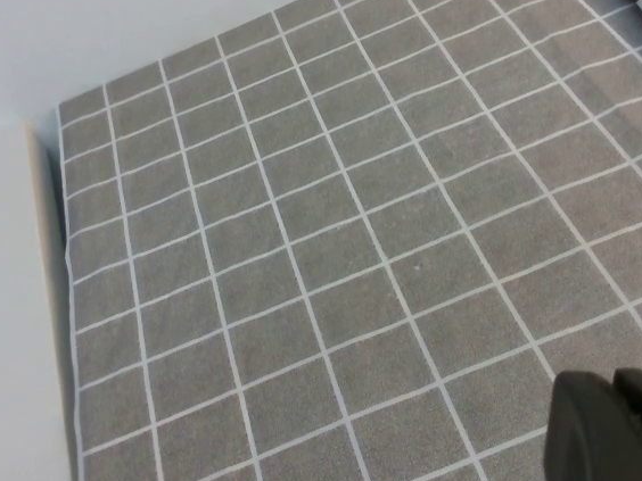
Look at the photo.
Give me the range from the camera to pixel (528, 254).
Approx. 14.5 in
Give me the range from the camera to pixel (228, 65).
Approx. 21.3 in
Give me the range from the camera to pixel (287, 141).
Approx. 18.6 in
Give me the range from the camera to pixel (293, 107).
Approx. 19.4 in
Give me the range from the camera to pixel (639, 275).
Approx. 13.5 in
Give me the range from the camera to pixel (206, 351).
Approx. 15.3 in
